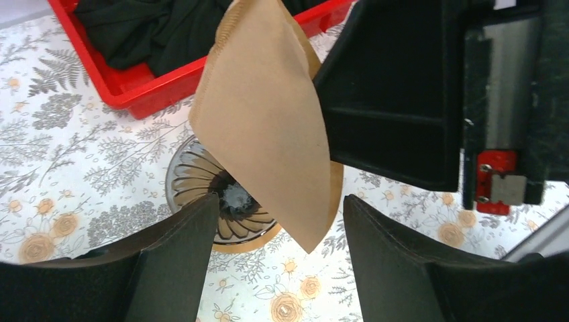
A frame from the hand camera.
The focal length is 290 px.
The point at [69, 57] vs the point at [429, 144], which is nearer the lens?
the point at [429, 144]
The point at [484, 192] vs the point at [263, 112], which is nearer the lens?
the point at [484, 192]
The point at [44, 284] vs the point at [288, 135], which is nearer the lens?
the point at [44, 284]
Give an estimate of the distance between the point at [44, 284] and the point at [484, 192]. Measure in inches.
3.8 inches
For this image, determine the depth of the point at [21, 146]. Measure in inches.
15.9 inches
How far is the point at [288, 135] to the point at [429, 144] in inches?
2.4 inches
